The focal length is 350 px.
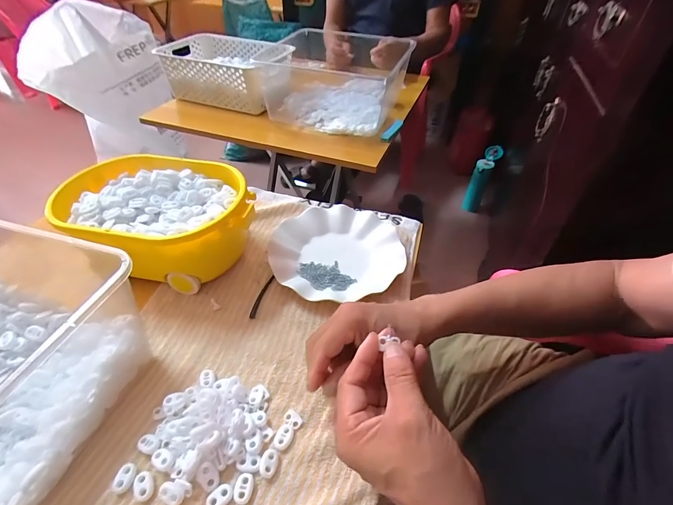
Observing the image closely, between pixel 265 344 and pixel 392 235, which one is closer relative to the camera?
pixel 265 344

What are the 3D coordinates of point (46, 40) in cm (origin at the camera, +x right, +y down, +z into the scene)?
(-95.5, -70.0, 114.4)

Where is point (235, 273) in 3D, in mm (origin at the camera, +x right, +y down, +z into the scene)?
(-139, 28, 476)

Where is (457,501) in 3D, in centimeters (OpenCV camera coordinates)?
(7.2, 14.9, 20.7)

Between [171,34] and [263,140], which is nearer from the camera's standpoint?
[263,140]

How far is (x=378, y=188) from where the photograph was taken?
1758 millimetres

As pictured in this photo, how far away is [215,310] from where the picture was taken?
42.9 cm

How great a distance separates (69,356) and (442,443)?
35.5 cm

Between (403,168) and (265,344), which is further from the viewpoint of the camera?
(403,168)

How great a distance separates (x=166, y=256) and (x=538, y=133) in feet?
2.52

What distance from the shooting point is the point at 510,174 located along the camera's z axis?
1358mm

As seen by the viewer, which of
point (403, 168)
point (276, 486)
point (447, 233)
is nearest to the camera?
point (276, 486)

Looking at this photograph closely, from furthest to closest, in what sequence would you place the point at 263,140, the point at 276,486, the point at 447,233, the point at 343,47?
1. the point at 447,233
2. the point at 343,47
3. the point at 263,140
4. the point at 276,486

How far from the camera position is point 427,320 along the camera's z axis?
33.6 centimetres

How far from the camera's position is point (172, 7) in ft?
6.73

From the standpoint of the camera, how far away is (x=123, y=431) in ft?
1.11

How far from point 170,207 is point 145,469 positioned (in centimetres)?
28.9

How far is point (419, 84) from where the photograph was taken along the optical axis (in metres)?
1.08

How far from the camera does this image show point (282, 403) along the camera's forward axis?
0.35m

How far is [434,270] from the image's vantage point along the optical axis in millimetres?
1169

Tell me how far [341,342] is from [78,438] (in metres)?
0.24

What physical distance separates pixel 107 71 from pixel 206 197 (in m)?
1.03

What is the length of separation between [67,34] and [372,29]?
1.06 m
